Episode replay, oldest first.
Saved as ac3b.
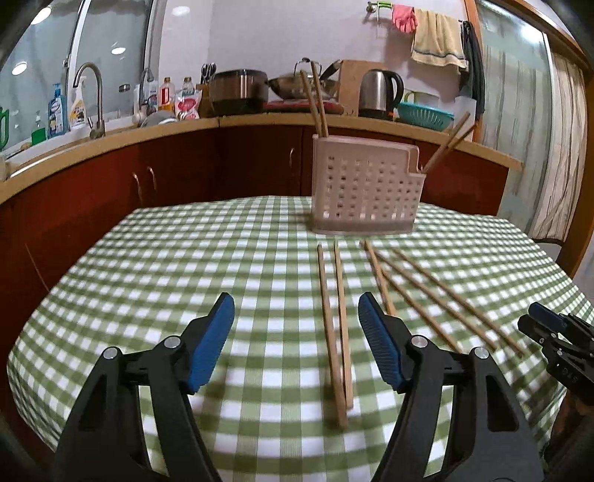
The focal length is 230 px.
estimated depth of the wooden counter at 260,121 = 73.7 cm.
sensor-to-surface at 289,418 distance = 12.5 cm.
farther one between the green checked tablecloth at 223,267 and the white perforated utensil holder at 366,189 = The white perforated utensil holder.
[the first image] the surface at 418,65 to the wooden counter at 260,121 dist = 93.7 cm.
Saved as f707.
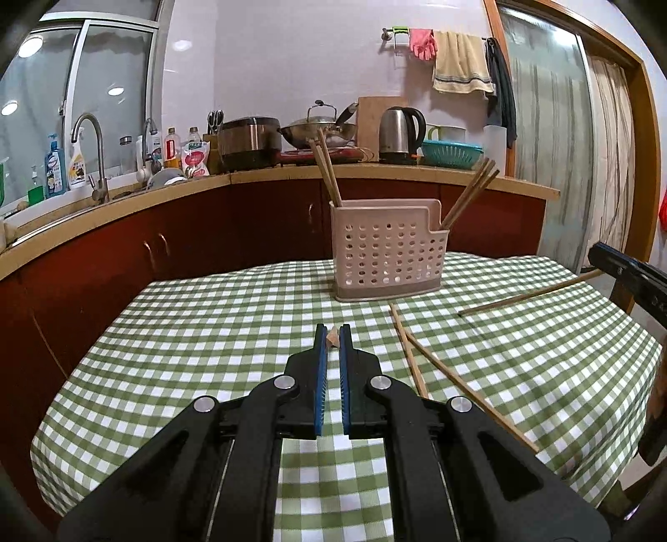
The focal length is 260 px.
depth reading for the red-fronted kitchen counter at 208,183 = 75.4 cm.
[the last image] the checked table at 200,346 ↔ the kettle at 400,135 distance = 90.3 cm.
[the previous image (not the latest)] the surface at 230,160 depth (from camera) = 86.8 cm.
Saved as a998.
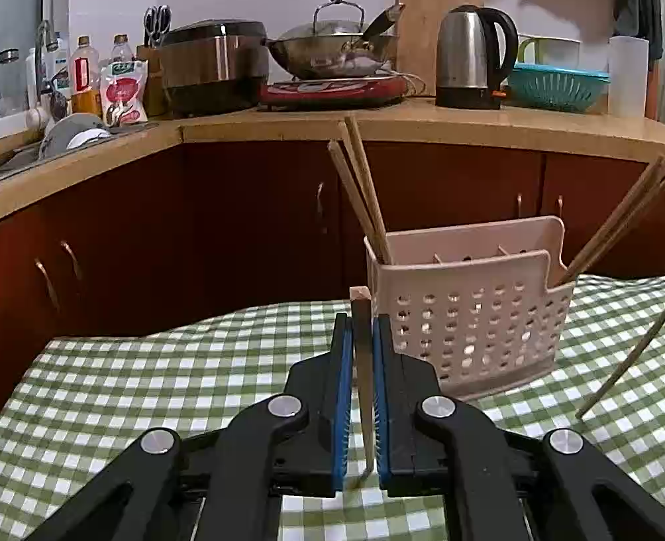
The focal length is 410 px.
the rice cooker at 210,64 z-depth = 85.3 cm.
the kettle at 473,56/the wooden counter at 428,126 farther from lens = The kettle.
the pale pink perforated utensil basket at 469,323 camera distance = 31.2 cm.
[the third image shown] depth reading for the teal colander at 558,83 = 76.0 cm.
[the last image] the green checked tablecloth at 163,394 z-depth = 37.5 cm.
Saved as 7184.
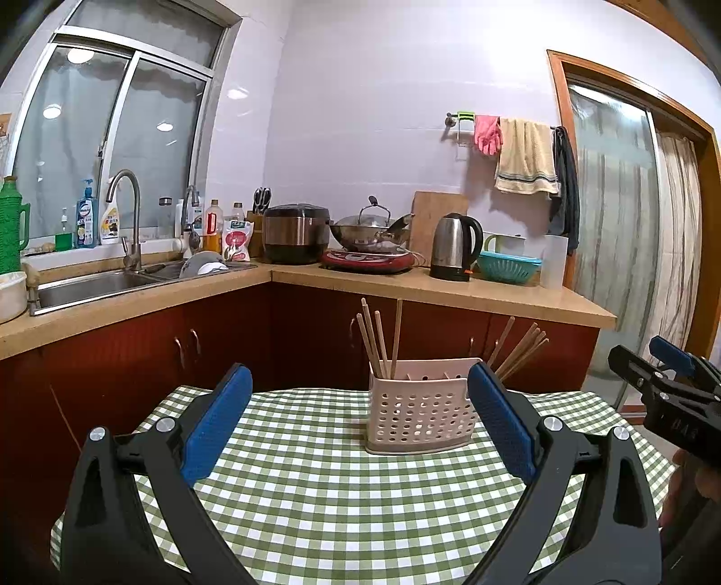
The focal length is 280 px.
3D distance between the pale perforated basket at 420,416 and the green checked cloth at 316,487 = 18.4 cm.
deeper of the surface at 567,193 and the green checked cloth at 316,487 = The surface at 567,193.
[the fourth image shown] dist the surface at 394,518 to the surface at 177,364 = 62.3 cm.
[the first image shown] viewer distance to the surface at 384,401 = 13.4 cm.
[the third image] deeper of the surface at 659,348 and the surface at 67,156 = The surface at 67,156.
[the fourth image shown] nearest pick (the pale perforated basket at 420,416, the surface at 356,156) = The pale perforated basket at 420,416.
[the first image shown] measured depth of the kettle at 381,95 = 72.6 cm.
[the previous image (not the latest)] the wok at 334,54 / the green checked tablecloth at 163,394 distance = 75.6 cm.
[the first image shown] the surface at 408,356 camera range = 6.9 cm.
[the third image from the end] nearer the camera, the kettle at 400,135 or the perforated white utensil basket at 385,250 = The perforated white utensil basket.
